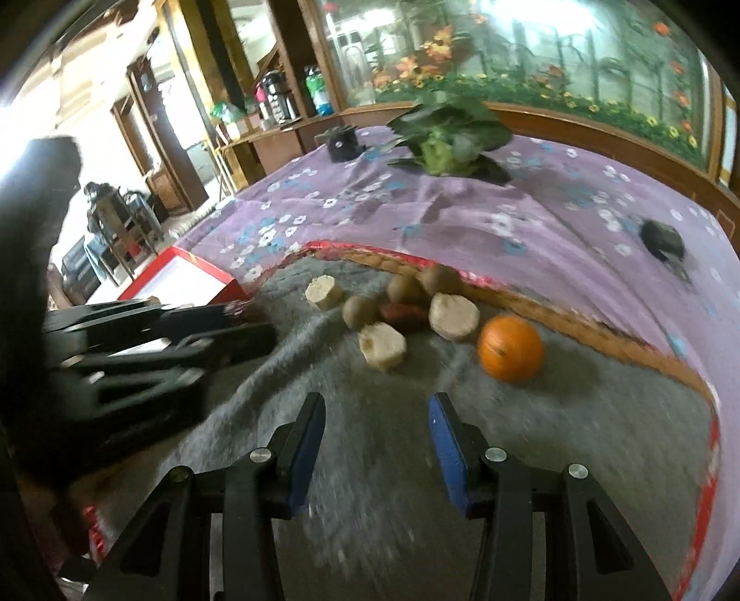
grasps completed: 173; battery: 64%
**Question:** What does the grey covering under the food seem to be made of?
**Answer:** Fabric, perhaps felt or fleece

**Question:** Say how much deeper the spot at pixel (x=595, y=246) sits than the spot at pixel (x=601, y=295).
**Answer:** approx. 1.5 in

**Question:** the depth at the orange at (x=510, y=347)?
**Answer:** approx. 4.9 in

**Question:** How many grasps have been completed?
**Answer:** 173 grasps have been completed.

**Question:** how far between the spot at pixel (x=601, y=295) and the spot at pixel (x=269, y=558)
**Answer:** approx. 9.3 in

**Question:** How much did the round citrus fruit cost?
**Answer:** I can't tell its price from a photo.

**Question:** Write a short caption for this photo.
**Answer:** Robot gripper facing food on a table

